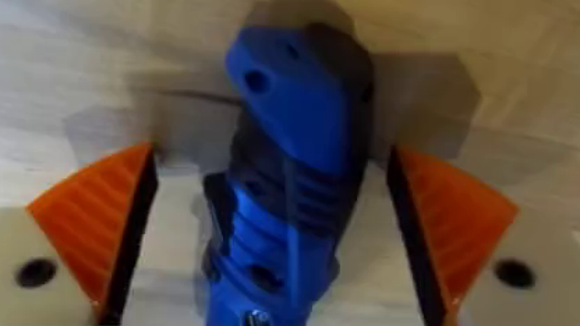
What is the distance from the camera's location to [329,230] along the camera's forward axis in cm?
19.8

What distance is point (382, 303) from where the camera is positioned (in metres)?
0.280

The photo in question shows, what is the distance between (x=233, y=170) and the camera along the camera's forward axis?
0.603 feet

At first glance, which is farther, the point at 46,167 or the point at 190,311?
the point at 190,311

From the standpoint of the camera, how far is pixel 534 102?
0.626 feet

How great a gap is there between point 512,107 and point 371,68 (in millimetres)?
58

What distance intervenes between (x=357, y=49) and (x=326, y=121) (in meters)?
0.040

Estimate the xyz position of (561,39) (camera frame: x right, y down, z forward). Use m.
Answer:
(0.090, -0.041, 0.173)

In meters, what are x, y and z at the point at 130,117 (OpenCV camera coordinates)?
(-0.060, -0.017, 0.187)

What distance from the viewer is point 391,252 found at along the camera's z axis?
9.85 inches

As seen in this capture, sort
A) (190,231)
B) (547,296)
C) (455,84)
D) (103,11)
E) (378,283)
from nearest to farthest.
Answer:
(547,296) → (103,11) → (455,84) → (190,231) → (378,283)

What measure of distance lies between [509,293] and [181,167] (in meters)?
0.132

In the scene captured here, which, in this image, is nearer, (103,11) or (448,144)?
(103,11)

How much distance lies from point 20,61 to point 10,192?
69 millimetres

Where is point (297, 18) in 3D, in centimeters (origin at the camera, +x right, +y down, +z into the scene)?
(0.2, -4.6, 16.3)

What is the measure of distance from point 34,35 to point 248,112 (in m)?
0.076

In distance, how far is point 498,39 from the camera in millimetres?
172

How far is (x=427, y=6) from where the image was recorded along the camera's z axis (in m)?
0.163

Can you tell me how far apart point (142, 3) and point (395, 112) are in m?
0.097

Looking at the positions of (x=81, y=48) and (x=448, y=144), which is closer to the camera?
(x=81, y=48)

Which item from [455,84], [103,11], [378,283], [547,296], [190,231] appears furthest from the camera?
[378,283]

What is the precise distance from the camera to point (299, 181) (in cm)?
17.6

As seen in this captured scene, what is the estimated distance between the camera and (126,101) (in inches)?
7.14
